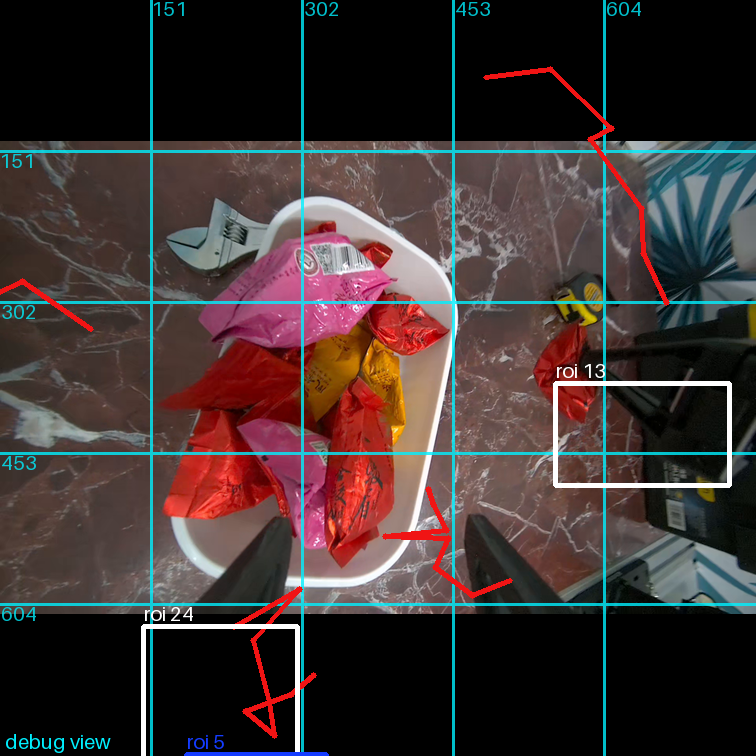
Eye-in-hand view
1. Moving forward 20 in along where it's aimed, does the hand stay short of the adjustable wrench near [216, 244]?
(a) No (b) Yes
(a) No
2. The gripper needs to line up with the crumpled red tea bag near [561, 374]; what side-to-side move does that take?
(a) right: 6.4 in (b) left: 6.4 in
(a) right: 6.4 in
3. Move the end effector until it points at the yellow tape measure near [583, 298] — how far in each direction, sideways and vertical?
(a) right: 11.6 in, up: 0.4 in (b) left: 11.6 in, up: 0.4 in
(a) right: 11.6 in, up: 0.4 in
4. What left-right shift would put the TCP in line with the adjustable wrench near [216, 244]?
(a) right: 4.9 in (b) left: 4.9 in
(b) left: 4.9 in
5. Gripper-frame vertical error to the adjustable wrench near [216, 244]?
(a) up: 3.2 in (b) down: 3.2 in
(a) up: 3.2 in
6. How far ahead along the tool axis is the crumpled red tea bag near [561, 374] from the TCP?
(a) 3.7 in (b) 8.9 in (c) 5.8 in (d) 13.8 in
(c) 5.8 in
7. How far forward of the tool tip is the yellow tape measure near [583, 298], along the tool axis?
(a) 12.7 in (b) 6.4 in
(a) 12.7 in
